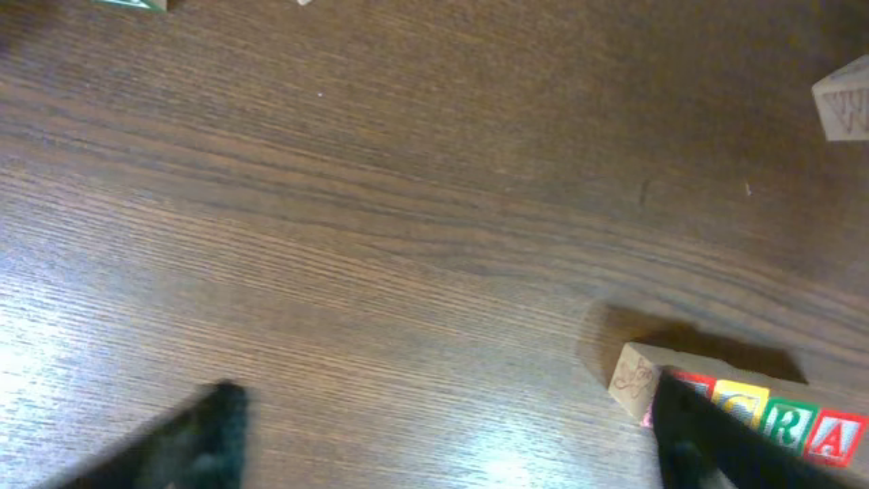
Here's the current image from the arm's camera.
For the arm to point straight at the block at [839, 93], its up/down shift in the gripper's own frame is 4.6 centimeters up.
To center on the block at [839, 93], the arm must translate right.
The remaining forward travel before the fingers are even with the block at [839, 93] is 14.3 centimeters.
